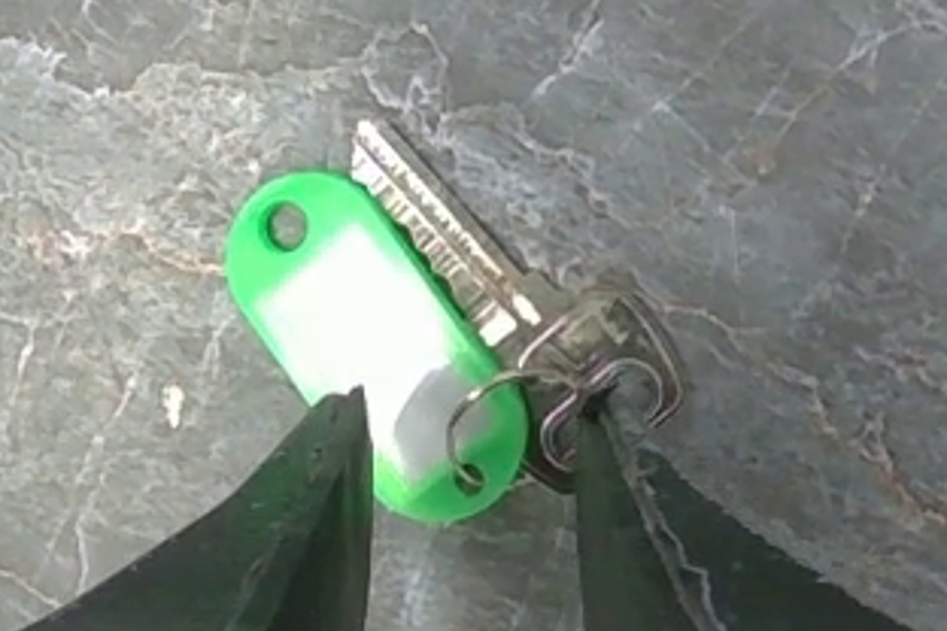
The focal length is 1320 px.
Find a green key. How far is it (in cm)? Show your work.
Location: (344, 304)
Opposite edges: (260, 188), (492, 503)
Apparent size = sqrt((492 - 260)^2 + (503 - 188)^2) = 391 px
True size: about 4.9 cm
Depth = focal length * true size / apparent size = 1320 * 4.9 / 391 = 16.5 cm
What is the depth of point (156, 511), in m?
0.172
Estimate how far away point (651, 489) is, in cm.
11.0
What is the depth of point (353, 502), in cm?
12.2
